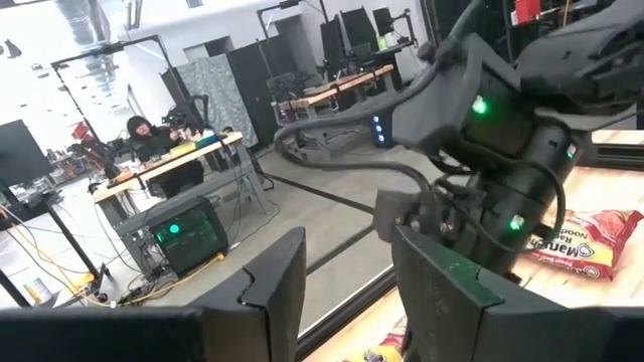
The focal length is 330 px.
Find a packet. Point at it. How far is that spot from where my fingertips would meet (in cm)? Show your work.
Where the fingertips would meet: at (354, 241), depth ≈ 11.0 cm
Packet: at (585, 250), depth ≈ 42.7 cm
Ahead = object depth − fingertip depth = 42.7 − 11.0 = 31.7 cm
Right of the fingertips ≈ 33.6 cm
Down from the fingertips ≈ 6.9 cm
Distance = √(ahead² + right² + down²) = √(31.7² + 33.6² + 6.9²) = 46.7 cm
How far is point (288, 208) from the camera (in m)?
3.310
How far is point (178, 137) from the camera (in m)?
3.166
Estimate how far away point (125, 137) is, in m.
2.990
